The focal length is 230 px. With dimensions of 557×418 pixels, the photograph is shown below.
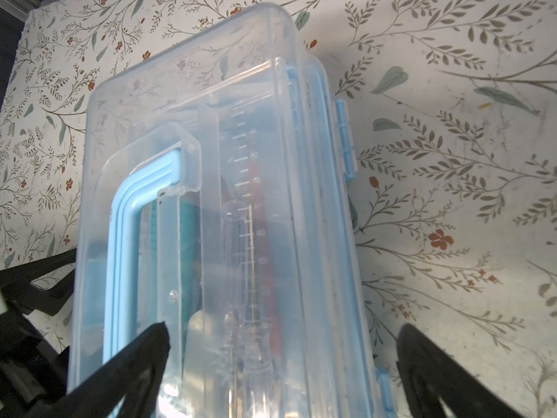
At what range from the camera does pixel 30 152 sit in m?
0.413

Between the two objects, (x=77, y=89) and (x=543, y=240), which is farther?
(x=77, y=89)

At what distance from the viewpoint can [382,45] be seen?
21.1cm

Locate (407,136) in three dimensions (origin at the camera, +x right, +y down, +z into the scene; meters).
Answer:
(0.108, -0.058, 0.193)

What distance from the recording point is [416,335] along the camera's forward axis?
8.6cm

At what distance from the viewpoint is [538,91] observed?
0.164 m

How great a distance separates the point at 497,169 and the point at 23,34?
0.828 meters

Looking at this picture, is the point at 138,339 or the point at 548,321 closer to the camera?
the point at 138,339

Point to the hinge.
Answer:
(344, 133)

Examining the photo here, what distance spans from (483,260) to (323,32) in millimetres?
236

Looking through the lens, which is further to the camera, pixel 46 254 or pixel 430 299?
pixel 46 254

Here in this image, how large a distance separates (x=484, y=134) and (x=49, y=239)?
54.0 centimetres

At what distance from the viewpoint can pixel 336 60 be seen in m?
0.225

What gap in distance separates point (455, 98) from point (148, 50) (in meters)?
0.382

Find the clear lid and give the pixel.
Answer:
[184,72]

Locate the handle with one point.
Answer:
(123, 232)

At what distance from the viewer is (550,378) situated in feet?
0.476

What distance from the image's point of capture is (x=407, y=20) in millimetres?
205

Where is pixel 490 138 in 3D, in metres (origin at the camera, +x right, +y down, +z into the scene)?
(0.159, -0.050, 0.172)

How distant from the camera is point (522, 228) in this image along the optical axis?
0.159 m
